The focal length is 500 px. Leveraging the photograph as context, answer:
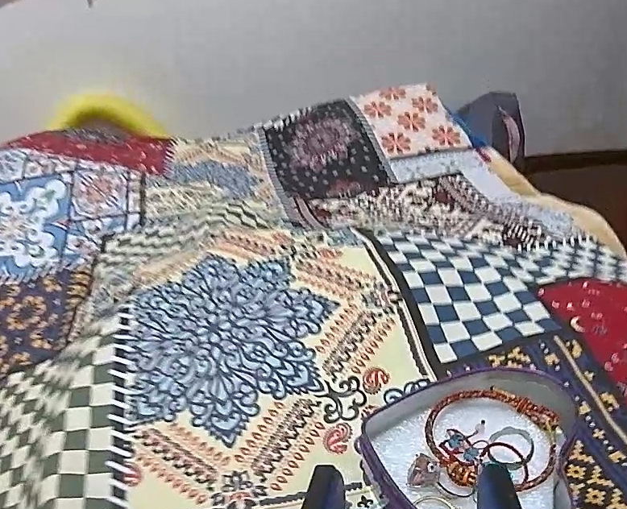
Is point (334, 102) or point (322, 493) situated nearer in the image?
point (322, 493)

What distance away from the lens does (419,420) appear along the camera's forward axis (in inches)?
8.28

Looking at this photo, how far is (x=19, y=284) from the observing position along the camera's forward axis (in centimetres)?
42.2

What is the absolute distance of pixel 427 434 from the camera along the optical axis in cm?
20.4

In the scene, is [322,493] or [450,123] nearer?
[322,493]

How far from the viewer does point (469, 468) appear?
0.189m

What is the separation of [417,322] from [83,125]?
1.219 meters

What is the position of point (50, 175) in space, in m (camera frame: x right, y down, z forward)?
(-0.301, -0.102, 0.505)

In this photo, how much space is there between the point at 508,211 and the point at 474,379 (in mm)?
343

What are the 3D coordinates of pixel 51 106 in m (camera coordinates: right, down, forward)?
(-0.712, -0.423, 1.165)

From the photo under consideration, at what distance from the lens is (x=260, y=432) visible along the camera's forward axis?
236 mm

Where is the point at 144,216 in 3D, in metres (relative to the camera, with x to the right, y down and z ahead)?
(-0.176, -0.045, 0.497)

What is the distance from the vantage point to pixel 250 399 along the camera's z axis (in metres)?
0.251

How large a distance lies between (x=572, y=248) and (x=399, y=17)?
1.143 meters

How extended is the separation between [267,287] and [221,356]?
0.186 ft

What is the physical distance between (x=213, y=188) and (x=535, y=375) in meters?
0.404

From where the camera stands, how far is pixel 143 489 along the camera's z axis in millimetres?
208

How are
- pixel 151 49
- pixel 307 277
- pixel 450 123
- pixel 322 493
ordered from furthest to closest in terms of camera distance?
pixel 151 49, pixel 450 123, pixel 307 277, pixel 322 493

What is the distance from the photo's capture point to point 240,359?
26.9 centimetres

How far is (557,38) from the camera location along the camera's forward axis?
58.62 inches

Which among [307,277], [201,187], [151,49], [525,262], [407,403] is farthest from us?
[151,49]

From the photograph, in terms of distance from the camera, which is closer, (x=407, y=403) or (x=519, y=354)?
(x=407, y=403)

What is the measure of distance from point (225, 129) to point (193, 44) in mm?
271
